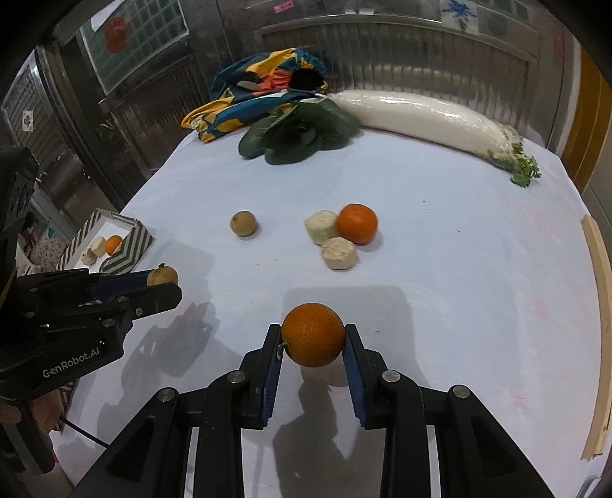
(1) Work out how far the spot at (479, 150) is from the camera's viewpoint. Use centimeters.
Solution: 23.1 cm
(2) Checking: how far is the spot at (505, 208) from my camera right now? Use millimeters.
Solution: 191 mm
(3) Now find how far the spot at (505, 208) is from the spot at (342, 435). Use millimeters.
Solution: 277 mm
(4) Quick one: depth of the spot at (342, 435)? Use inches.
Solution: 4.8 in
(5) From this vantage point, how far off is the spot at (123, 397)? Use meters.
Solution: 0.150 m
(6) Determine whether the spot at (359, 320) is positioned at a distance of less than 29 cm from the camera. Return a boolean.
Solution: true
